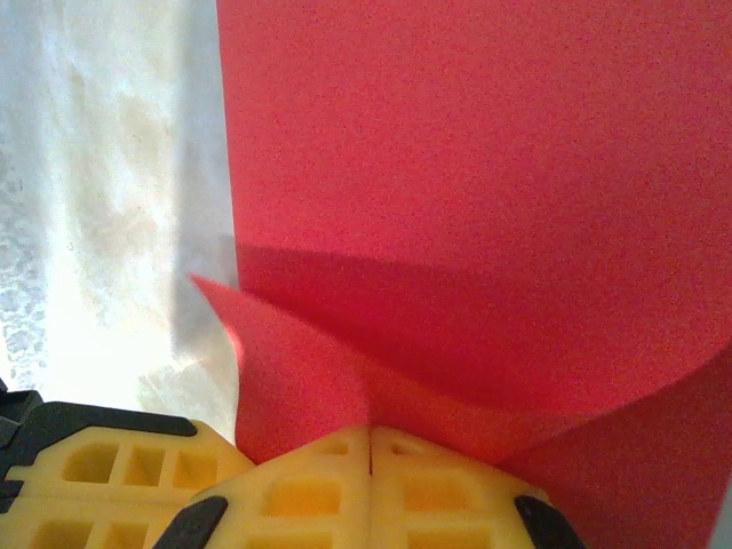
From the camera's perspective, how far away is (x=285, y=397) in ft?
0.355

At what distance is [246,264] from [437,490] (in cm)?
6.6

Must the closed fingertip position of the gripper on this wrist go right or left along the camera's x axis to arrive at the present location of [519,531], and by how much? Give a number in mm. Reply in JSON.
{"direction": "right", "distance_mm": 19}

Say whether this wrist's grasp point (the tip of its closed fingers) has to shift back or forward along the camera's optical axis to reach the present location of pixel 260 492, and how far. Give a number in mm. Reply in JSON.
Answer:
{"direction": "back", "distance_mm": 27}

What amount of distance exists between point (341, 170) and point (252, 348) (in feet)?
0.178

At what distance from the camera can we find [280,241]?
98 millimetres

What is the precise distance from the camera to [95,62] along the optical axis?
0.449ft

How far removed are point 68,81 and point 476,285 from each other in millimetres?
161

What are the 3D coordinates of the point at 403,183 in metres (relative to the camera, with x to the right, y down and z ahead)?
(0.006, -0.016, 0.074)

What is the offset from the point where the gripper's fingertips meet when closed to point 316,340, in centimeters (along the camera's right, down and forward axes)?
(-1.1, -2.3, 0.2)

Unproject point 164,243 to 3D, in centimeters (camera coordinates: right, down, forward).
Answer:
(-6.1, -1.1, 13.5)

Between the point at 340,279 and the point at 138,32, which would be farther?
the point at 138,32

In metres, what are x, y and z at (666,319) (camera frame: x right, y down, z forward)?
(0.036, 0.005, 0.054)

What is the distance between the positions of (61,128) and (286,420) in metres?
0.143

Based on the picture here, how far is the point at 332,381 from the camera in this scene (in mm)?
95

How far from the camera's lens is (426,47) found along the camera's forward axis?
67 millimetres

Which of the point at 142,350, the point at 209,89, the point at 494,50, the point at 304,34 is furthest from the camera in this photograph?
the point at 142,350

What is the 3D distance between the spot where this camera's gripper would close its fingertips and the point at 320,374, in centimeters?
1.8

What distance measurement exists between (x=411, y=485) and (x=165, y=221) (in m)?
0.102

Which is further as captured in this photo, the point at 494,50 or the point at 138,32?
the point at 138,32

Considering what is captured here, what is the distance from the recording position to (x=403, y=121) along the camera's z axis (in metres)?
0.072

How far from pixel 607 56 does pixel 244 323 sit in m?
0.093

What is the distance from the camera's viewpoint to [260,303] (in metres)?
0.107

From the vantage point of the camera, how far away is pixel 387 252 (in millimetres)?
79

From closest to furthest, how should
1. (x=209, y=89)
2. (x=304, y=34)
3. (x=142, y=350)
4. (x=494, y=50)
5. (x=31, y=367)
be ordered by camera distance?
(x=494, y=50), (x=304, y=34), (x=209, y=89), (x=142, y=350), (x=31, y=367)

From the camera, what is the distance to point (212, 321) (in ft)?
0.416

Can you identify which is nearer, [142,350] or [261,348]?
[261,348]
